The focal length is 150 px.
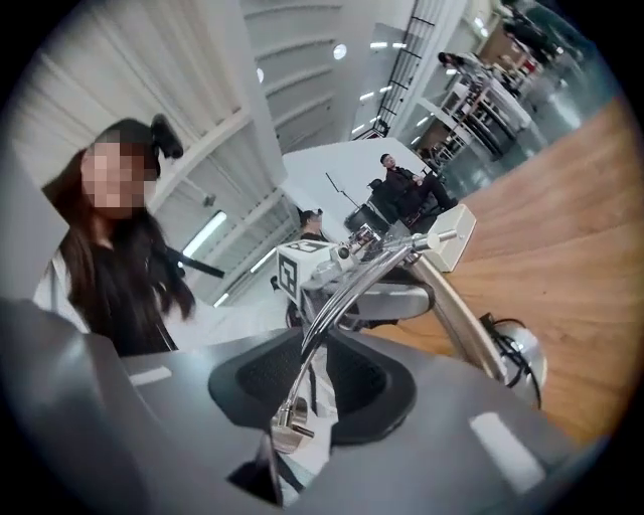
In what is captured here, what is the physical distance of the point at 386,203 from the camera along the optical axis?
2.53m

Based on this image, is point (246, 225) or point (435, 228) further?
point (246, 225)

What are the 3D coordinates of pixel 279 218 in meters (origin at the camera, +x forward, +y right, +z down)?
(4.399, -1.178, -1.049)

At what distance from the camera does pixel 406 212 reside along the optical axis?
2239 mm

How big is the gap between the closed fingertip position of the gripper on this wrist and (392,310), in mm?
66

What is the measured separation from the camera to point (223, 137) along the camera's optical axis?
1278 millimetres

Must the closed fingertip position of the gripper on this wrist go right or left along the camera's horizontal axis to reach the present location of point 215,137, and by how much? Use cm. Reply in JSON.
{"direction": "left", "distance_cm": 110.6}

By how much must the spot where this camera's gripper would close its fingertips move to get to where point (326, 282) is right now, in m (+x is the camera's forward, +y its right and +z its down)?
(0.070, 0.016, -0.020)

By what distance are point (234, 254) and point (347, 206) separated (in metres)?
3.28

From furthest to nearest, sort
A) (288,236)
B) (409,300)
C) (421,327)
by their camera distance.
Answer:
(288,236), (421,327), (409,300)

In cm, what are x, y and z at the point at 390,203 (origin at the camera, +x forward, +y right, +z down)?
(242.2, 125.5, -87.2)

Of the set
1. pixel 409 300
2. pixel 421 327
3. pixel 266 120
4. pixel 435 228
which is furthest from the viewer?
pixel 266 120

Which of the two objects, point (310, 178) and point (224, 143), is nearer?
point (224, 143)

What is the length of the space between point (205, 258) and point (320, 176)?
10.475ft

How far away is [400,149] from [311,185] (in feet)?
10.05

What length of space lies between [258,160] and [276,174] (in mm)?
410

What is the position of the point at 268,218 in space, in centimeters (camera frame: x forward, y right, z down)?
(389.5, -134.9, -93.8)

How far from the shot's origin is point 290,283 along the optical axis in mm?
202

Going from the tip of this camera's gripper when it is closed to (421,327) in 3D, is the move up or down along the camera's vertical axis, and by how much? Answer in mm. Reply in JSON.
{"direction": "down", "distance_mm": 135}

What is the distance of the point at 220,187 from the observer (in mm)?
2007

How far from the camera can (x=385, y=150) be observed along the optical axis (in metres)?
3.56

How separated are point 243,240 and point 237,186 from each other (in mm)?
1805

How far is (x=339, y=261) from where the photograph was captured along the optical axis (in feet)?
0.64

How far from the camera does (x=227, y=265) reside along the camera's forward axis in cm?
412.4

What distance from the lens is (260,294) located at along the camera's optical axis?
16.461 feet

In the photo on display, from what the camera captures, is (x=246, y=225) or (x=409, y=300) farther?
(x=246, y=225)

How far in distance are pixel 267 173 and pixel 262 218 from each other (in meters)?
1.35
